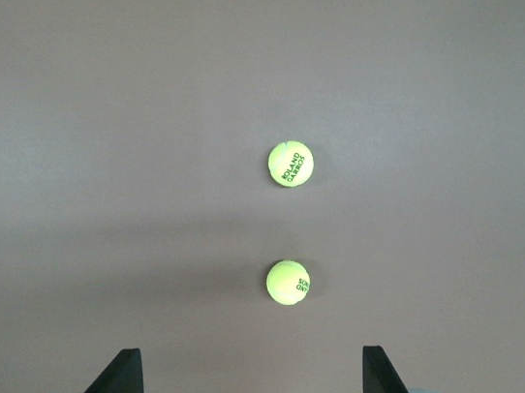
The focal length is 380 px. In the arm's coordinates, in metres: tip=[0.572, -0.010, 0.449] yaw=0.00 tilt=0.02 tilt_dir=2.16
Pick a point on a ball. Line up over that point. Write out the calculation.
Ball: at (291, 160)
Where the gripper would land: (271, 226)
Gap right in the picture ≈ 0.031 m
Gap up in the picture ≈ 0.104 m
Picture right, in the arm's axes = (cos(yaw), sin(yaw)) = (cos(0.00), sin(0.00)) = (1.000, 0.000)
Picture up, in the arm's axes = (-sin(yaw), cos(yaw)) = (0.000, 1.000)
Move = gap right × picture right + gap up × picture up = 0.031 × (1.000, 0.000) + 0.104 × (0.000, 1.000) = (0.031, 0.104) m
New position = tip + move = (0.572, -0.010) + (0.031, 0.104) = (0.603, 0.094) m
Length of the move = √(0.031² + 0.104²) = 0.109 m
Already lined up (within 0.02 m)? 0.109 ≥ 0.02, so no
